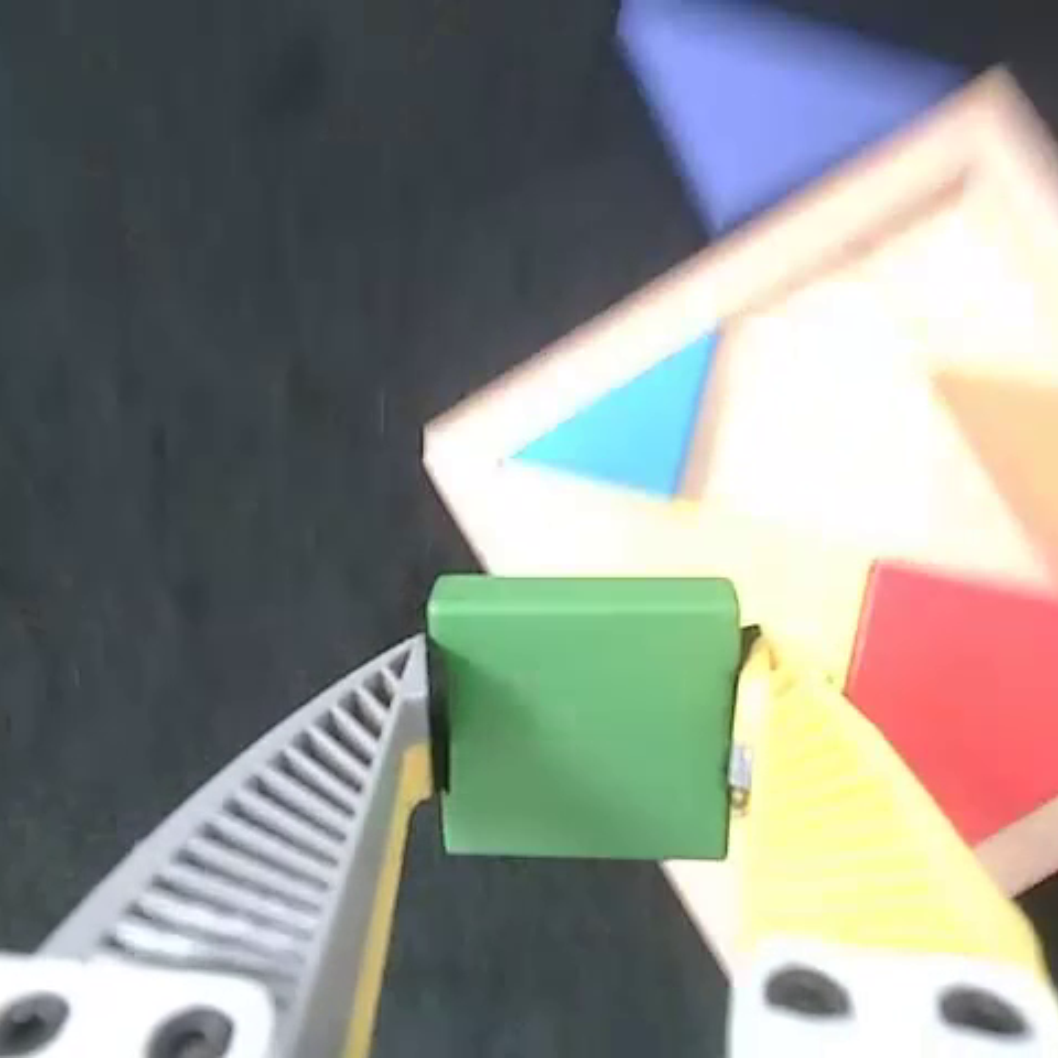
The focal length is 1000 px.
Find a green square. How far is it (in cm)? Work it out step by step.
Location: (591, 688)
Endpoints: (448, 715), (730, 720)
Apparent size = √((730 - 448)² + (720 - 715)²) = 282 px
Physical size ≈ 3.4 cm
Depth = focal length × physical size / apparent size = 1000 × 3.4 / 282 = 12.1 cm
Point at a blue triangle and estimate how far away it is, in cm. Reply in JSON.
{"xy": [631, 435], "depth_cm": 18.6}
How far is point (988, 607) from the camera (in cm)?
17.5
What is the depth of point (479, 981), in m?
0.185
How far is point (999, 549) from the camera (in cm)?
17.9
